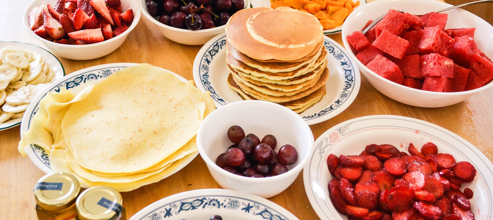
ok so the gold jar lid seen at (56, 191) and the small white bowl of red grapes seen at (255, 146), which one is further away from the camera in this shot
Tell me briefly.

The small white bowl of red grapes.

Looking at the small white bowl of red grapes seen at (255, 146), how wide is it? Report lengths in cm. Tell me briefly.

14.2 cm or so.

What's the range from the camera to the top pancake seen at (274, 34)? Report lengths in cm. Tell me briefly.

57.2 cm or so.

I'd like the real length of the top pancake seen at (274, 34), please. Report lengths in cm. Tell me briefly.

Around 14.1 cm, longest side.

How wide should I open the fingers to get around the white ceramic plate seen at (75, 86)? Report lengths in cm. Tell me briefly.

Best guess: 24.5 cm.

